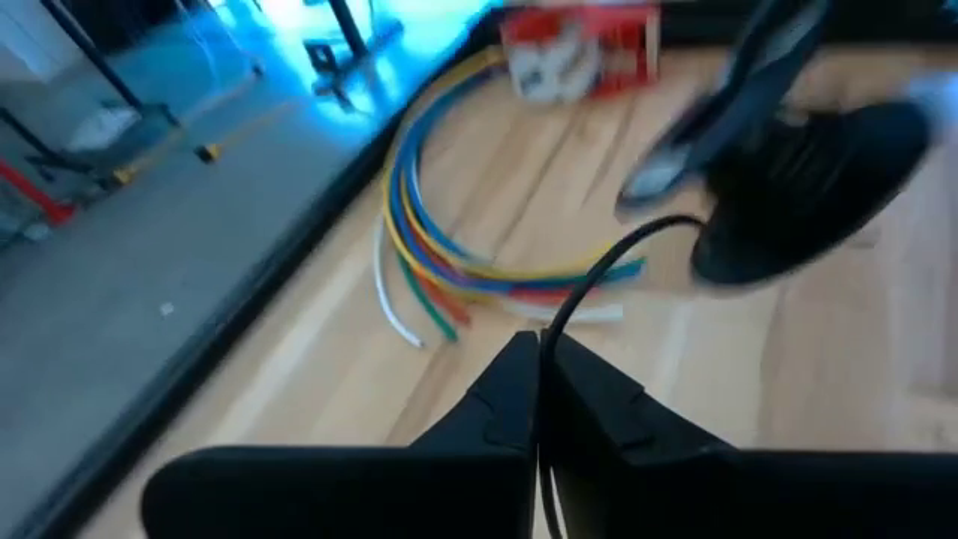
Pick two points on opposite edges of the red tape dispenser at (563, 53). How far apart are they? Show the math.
Actual size: about 12.5 cm
Edge pixels: (508, 55), (658, 52)
Size in pixels = sqrt((658 - 508)^2 + (55 - 52)^2) = 150 px
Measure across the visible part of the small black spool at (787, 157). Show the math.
Actual size: about 4.8 cm
Edge pixels: (707, 96), (868, 219)
Size in pixels = sqrt((868 - 707)^2 + (219 - 96)^2) = 203 px
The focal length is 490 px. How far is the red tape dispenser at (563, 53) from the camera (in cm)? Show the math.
Distance from the camera = focal length * actual size / size in pixels = 490 * 12.5 / 150 = 40.8 cm
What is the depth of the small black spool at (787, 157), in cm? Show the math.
Distance from the camera = focal length * actual size / size in pixels = 490 * 4.8 / 203 = 11.6 cm
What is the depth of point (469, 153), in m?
0.415
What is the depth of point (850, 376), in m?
0.223
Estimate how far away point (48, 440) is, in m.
1.440
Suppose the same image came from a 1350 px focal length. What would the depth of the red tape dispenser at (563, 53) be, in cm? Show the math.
Distance from the camera = focal length * actual size / size in pixels = 1350 * 12.5 / 150 = 112.5 cm
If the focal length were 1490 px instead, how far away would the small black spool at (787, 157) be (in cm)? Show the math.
Distance from the camera = focal length * actual size / size in pixels = 1490 * 4.8 / 203 = 35.2 cm
